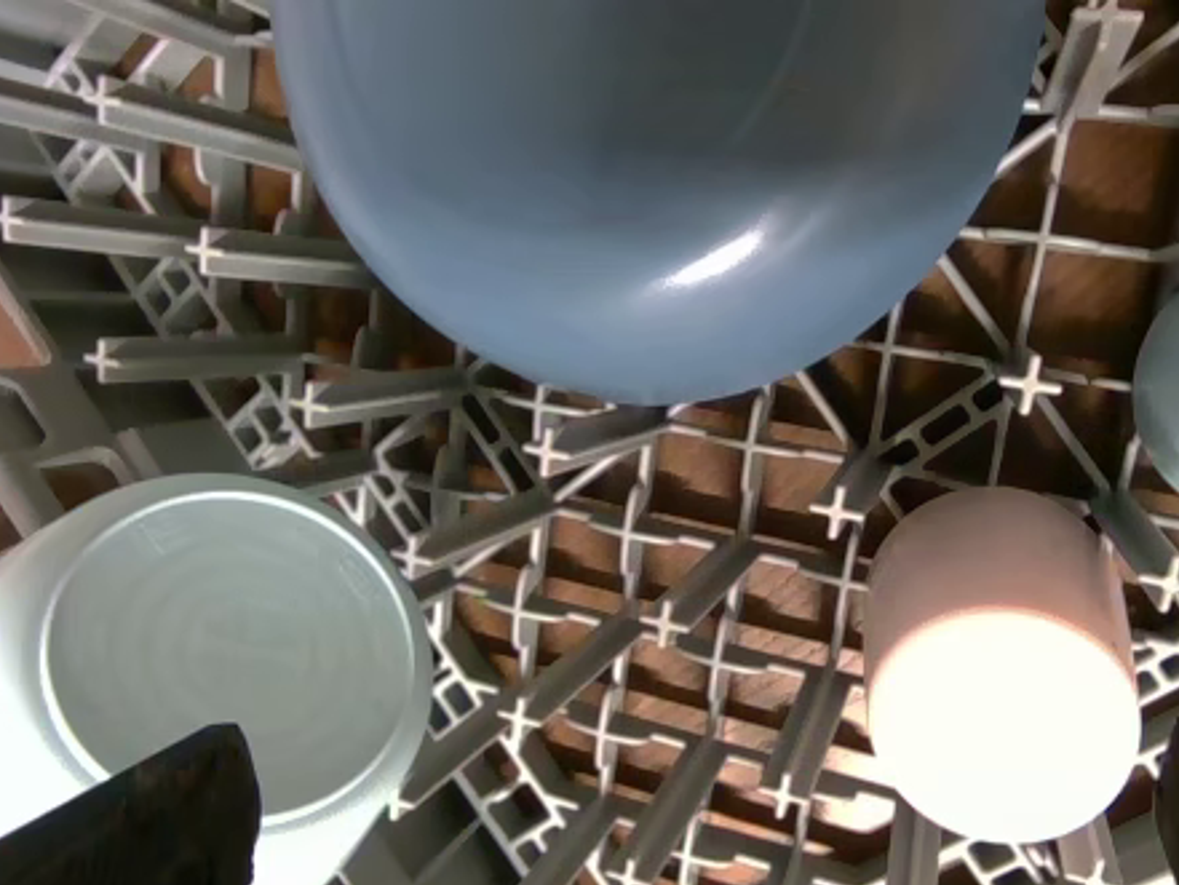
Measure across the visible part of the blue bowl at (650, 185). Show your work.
Physical size ≈ 16.0 cm
Opposite edges: (327, 201), (977, 201)
Apparent size = 977 - 327 = 650 px
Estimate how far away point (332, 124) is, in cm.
20.9
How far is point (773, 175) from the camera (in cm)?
18.0
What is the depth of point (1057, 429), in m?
0.257
